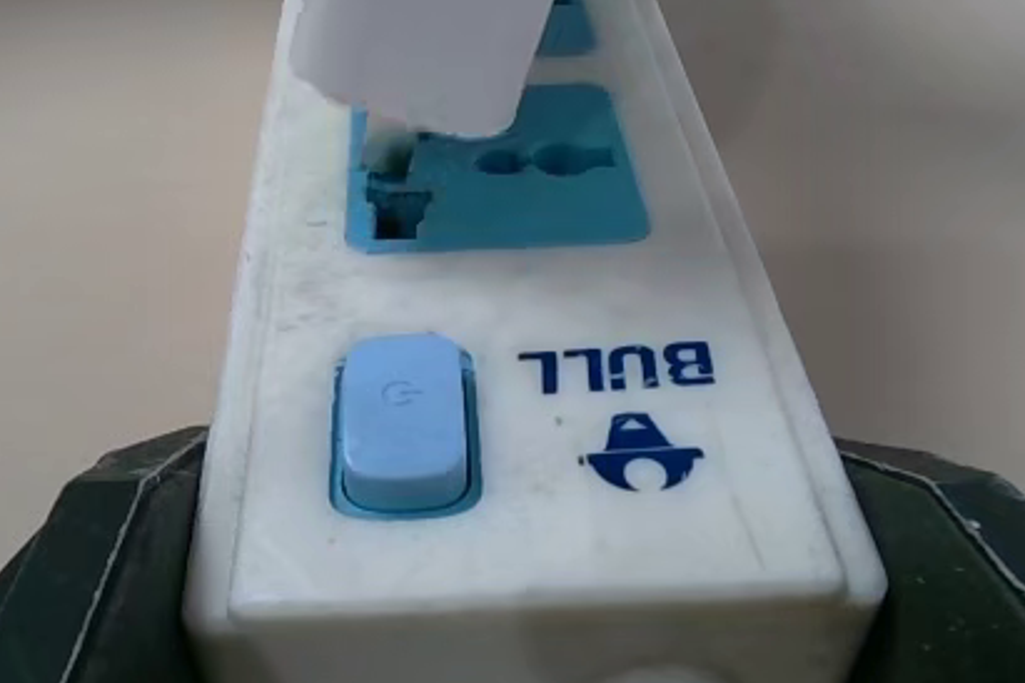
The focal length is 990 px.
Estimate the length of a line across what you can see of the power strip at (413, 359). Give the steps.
Real size ≈ 5.5 cm
Edge pixels: (212, 430), (749, 241)
Apparent size = √((749 - 212)² + (430 - 241)²) = 569 px
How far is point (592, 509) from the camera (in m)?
0.078
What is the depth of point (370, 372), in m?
0.084
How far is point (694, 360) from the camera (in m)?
0.088
